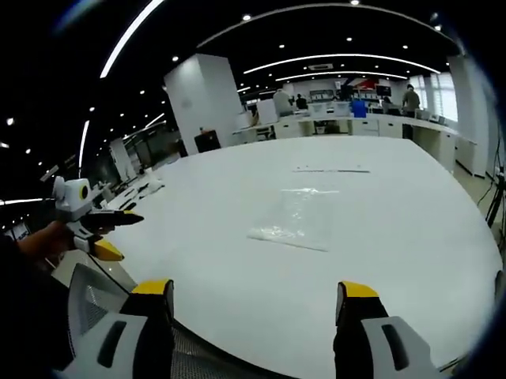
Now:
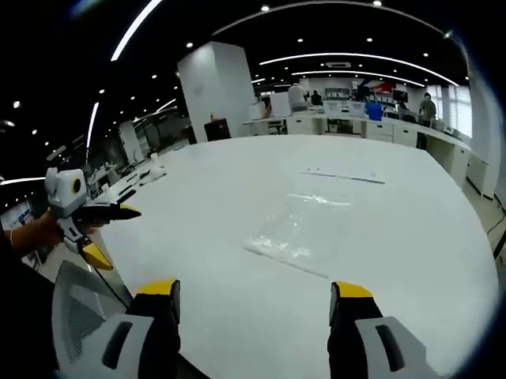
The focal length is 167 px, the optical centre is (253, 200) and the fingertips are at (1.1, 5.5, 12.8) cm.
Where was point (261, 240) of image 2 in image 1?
[261, 228]
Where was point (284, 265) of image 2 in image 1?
[284, 246]
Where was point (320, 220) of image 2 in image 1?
[313, 208]
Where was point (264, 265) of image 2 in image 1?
[266, 248]
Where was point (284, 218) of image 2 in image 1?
[279, 209]
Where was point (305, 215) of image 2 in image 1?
[299, 205]
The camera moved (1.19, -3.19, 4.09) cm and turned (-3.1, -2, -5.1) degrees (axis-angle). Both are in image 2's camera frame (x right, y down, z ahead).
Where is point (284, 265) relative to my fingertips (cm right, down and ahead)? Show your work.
Same point in image 1: (284, 246)
Lens distortion: too large to triangulate
Depth by eye ≈ 26.5 cm
Right of the camera ≈ 5.1 cm
Down from the camera ≈ 11.0 cm
Offset = (right, down, depth) - fingertips = (5.1, 11.0, 26.5) - (1.1, 5.5, 12.8) = (4.0, 5.5, 13.7) cm
Would the fingertips close on that exact spot? no
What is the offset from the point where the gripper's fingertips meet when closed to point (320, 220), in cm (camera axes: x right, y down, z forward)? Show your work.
Same point in image 1: (313, 208)
Lens distortion: too large to triangulate
Depth by eye ≈ 33.9 cm
Right of the camera ≈ 14.4 cm
Down from the camera ≈ 4.3 cm
Offset = (right, down, depth) - fingertips = (14.4, 4.3, 33.9) - (1.1, 5.5, 12.8) = (13.3, -1.2, 21.1) cm
Would the fingertips close on that exact spot? no
